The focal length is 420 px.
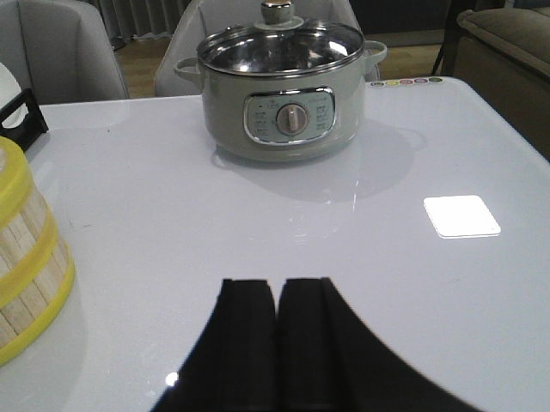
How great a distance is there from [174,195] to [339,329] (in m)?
0.500

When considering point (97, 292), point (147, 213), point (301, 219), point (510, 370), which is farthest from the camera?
point (147, 213)

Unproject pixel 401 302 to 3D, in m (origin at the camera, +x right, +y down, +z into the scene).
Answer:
(0.121, 0.100, 0.399)

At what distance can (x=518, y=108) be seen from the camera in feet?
4.135

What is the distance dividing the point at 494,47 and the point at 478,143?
934mm

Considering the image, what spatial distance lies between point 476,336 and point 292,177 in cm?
30.1

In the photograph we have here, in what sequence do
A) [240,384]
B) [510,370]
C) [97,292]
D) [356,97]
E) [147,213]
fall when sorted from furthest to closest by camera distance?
1. [356,97]
2. [147,213]
3. [97,292]
4. [510,370]
5. [240,384]

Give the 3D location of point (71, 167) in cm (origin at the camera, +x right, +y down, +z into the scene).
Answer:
(-30.5, -4.3, 64.8)

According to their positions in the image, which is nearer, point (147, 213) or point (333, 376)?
point (333, 376)

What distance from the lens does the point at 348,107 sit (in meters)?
0.576

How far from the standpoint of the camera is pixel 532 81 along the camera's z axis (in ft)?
3.911

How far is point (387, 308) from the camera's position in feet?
1.289

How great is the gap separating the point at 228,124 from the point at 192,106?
9.76 inches

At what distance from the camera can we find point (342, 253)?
45.0cm

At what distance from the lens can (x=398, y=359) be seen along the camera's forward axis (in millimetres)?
82

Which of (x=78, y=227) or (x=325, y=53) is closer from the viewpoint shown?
(x=78, y=227)

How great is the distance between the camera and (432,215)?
0.500m

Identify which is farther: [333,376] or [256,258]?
[256,258]

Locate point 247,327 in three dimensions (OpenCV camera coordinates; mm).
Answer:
(-5, 29, 94)

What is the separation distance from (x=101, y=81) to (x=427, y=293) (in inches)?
29.61

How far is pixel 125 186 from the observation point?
597 millimetres

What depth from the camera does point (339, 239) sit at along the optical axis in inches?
18.50

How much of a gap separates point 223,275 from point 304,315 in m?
0.347
